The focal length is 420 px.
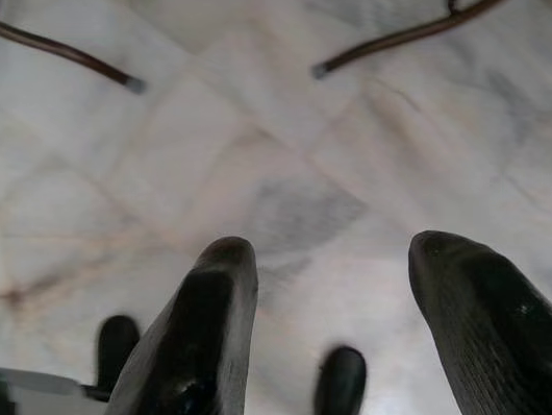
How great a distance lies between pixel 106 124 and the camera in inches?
31.73

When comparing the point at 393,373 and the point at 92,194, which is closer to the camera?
the point at 393,373

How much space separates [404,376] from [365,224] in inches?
9.69

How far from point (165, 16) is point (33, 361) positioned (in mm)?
669

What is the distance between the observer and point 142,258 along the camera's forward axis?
70.0cm

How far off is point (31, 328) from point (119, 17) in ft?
1.99

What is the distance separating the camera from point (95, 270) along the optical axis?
2.283 feet

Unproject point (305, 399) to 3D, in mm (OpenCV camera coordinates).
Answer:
(45, 294, 634)

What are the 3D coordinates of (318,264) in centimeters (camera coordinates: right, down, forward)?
(6.9, 9.3, 68.6)

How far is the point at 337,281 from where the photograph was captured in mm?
679

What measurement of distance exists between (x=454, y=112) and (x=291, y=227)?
0.38 meters

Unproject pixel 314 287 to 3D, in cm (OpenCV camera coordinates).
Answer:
(6.1, 12.9, 67.8)

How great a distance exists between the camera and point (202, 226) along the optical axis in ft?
2.33

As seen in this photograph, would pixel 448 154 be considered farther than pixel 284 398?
Yes

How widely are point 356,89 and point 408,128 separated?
12.2 centimetres

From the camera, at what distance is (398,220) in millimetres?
700

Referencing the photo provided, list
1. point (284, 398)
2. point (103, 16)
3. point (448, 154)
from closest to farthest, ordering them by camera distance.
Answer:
1. point (284, 398)
2. point (448, 154)
3. point (103, 16)

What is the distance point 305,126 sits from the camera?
76.2 centimetres

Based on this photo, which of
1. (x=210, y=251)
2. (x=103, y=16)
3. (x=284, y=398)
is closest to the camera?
(x=210, y=251)

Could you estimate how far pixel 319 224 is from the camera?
0.70 m

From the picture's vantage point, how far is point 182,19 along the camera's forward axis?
2.801ft

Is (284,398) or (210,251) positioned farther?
(284,398)

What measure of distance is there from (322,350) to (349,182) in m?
0.28
